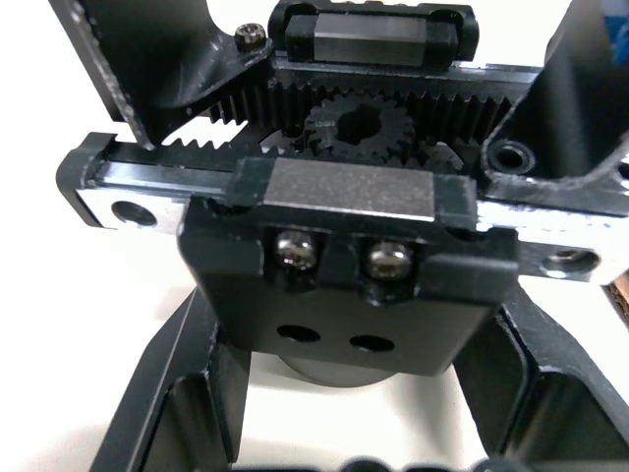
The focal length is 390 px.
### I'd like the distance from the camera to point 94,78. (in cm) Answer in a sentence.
Point 94,78 sits 6.0cm from the camera.

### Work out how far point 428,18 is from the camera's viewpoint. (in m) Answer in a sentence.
The distance between the lens and point 428,18 is 0.068m.

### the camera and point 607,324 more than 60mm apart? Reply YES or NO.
YES.

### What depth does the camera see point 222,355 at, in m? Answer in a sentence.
Point 222,355 appears at a camera distance of 0.066m.

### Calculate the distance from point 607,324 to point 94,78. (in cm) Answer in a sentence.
In the real scene, point 607,324 and point 94,78 are separated by 13.0cm, point to point.

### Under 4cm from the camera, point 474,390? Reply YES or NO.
NO.

